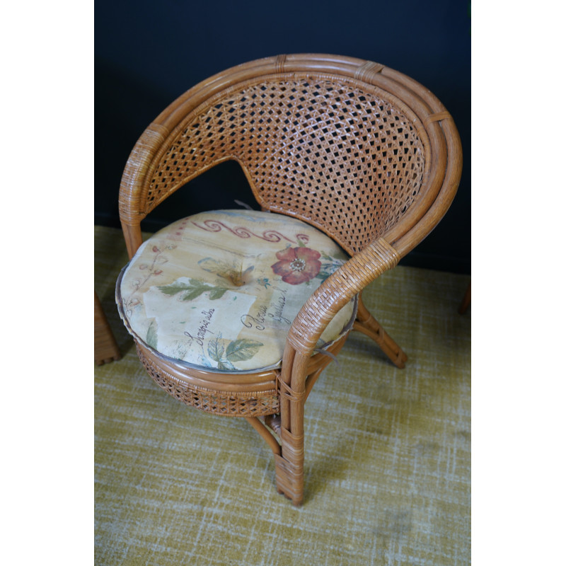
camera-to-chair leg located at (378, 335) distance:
1.72 meters
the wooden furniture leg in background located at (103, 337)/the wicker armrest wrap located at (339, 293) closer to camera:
The wicker armrest wrap
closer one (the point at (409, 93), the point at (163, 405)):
The point at (409, 93)
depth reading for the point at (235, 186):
2.04 meters
